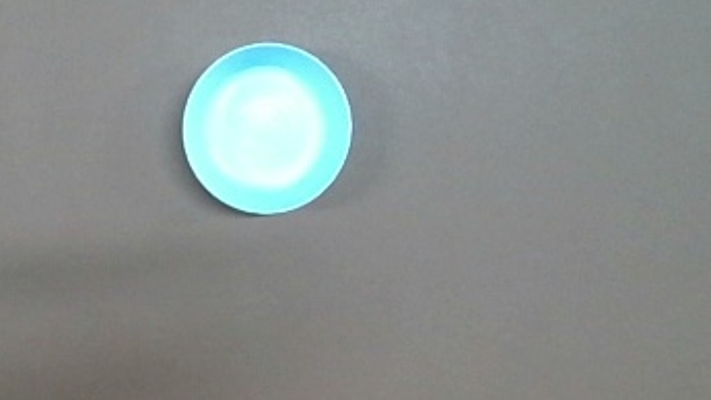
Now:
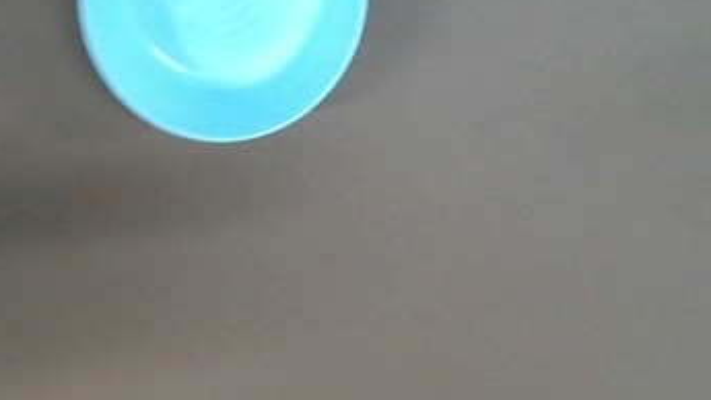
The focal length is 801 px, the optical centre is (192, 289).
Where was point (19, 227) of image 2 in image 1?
[115, 281]
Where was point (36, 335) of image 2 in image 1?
[114, 365]
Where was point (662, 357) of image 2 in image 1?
out of view
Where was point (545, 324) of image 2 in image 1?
[482, 376]
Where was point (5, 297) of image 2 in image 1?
[96, 334]
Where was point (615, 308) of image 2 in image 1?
[531, 365]
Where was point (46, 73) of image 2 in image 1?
[148, 175]
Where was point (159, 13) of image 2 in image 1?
[223, 142]
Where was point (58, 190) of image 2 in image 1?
[145, 255]
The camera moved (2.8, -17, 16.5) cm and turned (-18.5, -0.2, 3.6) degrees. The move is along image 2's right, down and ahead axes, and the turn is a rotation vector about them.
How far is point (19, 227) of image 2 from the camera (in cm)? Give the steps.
Match in image 1: (115, 281)
Lens distortion: small
Corrected for the turn = (115, 281) rotated by (18.5, 0.2, -3.6) degrees = (105, 18)
Shift in y = 18 - 227 = -209 px
Pixels from centre = 18 - 289 = -271 px
Depth = (focal length × move down - pixels from centre × move ahead) / shift = (801 × (-17) - (-271) × 16.5) / (-209) = (-13617 - (-4471.5)) / (-209) = -9145.5 / (-209) = 43.8 cm
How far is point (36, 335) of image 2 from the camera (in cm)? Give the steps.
Match in image 1: (114, 365)
Lens distortion: small
Corrected for the turn = (114, 365) rotated by (18.5, 0.2, -3.6) degrees = (112, 108)
Shift in y = 108 - 335 = -227 px
Pixels from centre = 108 - 289 = -181 px
Depth = (focal length × move down - pixels from centre × move ahead) / shift = (801 × (-17) - (-181) × 16.5) / (-227) = (-13617 - (-2986.5)) / (-227) = -10630.5 / (-227) = 46.8 cm
